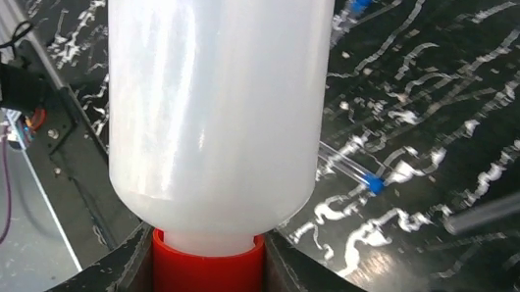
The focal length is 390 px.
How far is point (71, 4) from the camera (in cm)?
57.2
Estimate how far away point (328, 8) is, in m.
0.09
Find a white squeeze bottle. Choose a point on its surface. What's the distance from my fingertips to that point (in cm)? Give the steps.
Where the fingertips would meet: at (207, 224), depth ~ 14.9 cm
White squeeze bottle: at (220, 18), depth ~ 7.6 cm
Ahead = object depth - fingertip depth = 7.6 - 14.9 = -7.3 cm
Right of the fingertips ~ 0.3 cm
Down from the fingertips ~ -5.0 cm
Straight-line distance = sqrt(ahead**2 + right**2 + down**2) = sqrt((-7.3)**2 + 0.3**2 + (-5.0)**2) = 8.9 cm
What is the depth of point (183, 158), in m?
0.08
